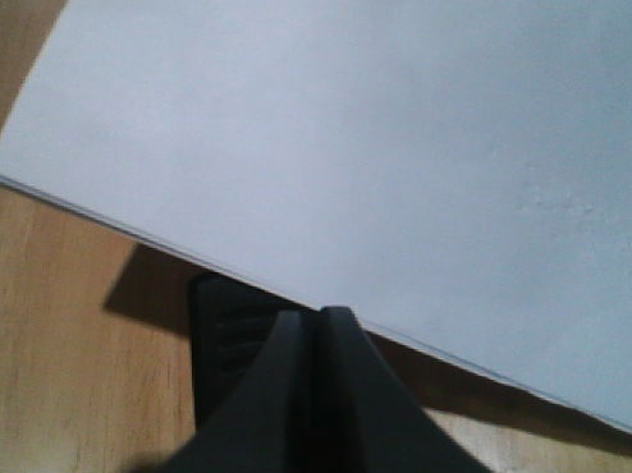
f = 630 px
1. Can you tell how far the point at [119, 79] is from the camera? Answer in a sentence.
In camera coordinates, the point at [119, 79] has a depth of 18.8 centimeters.
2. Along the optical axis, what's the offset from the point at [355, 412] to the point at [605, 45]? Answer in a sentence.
How much farther the point at [605, 45] is than the point at [355, 412] from the camera: 13.9 centimeters.
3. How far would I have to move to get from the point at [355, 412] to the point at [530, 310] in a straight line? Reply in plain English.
Straight-line distance, the point at [355, 412] to the point at [530, 310]: 13.2 centimeters.
